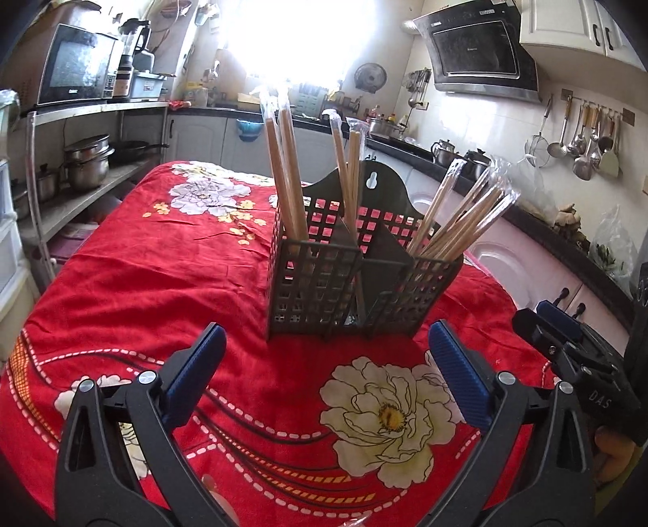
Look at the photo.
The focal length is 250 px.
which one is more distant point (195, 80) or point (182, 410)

point (195, 80)

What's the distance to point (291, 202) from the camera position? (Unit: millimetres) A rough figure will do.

167

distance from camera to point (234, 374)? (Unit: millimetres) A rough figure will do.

178

